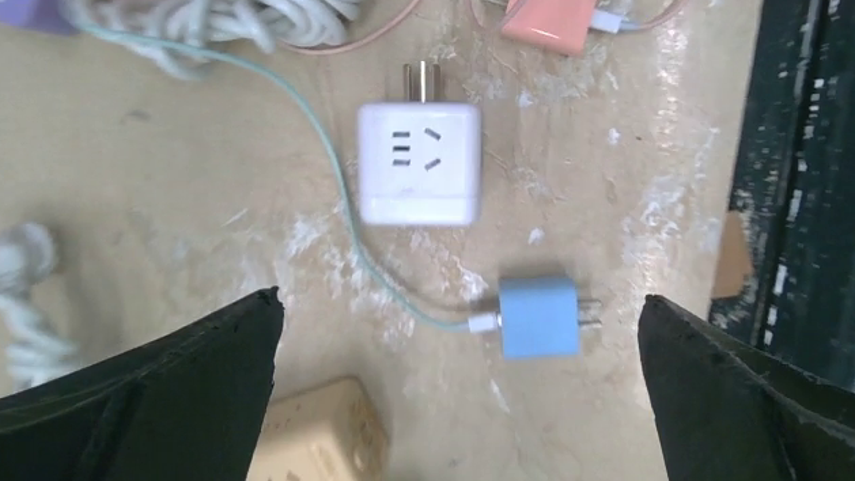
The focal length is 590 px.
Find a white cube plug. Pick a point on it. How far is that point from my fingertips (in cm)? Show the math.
Where the fingertips would meet: at (460, 303), depth ≈ 14.8 cm
White cube plug: at (420, 135), depth ≈ 26.6 cm
Forward = object depth − fingertip depth = 26.6 − 14.8 = 11.8 cm
Right of the fingertips ≈ -2.4 cm
Down from the fingertips ≈ -5.7 cm
Total distance = √(forward² + right² + down²) = √(11.8² + (-2.4)² + (-5.7)²) = 13.3 cm
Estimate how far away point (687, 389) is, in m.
0.113
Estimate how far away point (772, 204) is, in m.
0.345
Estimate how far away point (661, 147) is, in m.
0.328
